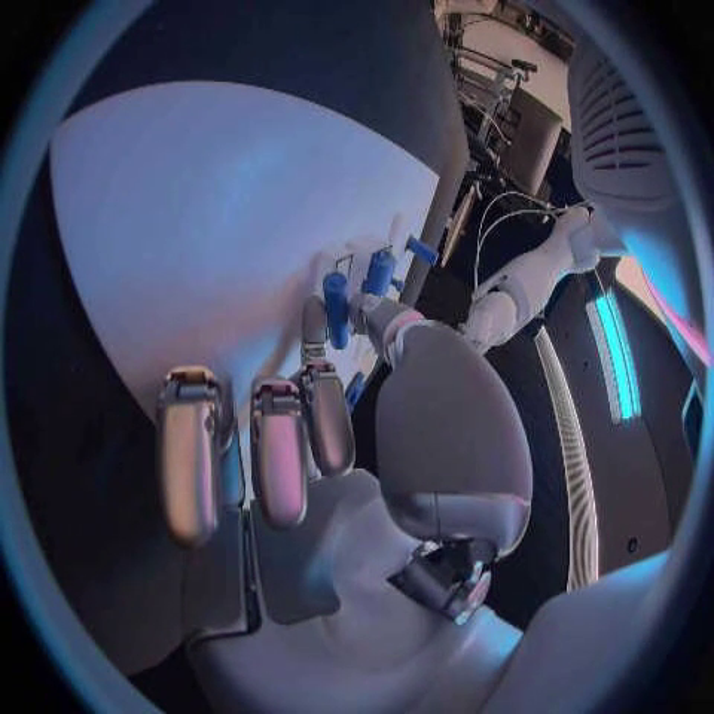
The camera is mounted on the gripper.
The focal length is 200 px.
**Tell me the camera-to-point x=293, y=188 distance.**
About 0.077 metres.

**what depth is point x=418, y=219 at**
That's 0.262 metres.

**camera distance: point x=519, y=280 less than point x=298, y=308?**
no

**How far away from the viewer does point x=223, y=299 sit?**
Looks like 0.074 metres.

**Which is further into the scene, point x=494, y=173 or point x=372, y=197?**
Looks like point x=494, y=173.

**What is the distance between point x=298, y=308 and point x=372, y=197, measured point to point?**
I get 0.090 metres.

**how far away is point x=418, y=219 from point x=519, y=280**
Straight line: 0.251 metres.

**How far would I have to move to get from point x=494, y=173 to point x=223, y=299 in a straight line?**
Looks like 0.858 metres.

